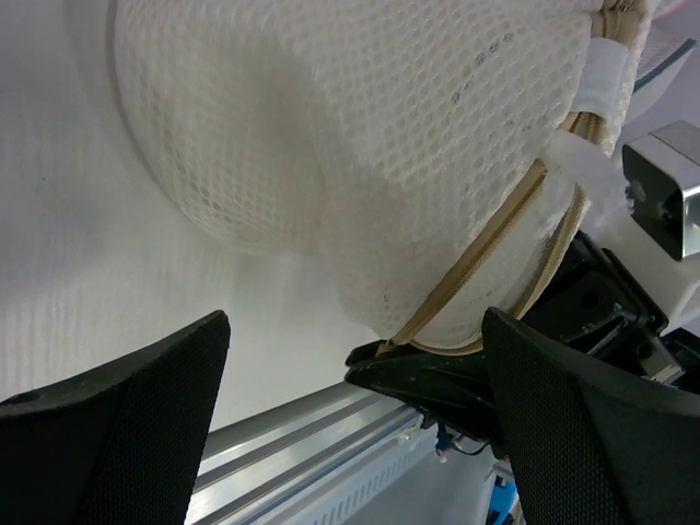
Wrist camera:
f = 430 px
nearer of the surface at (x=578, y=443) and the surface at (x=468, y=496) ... surface at (x=578, y=443)
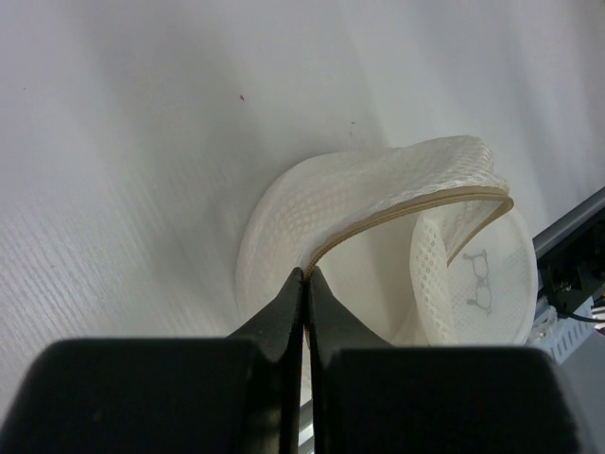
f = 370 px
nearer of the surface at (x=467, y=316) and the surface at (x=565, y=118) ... surface at (x=467, y=316)
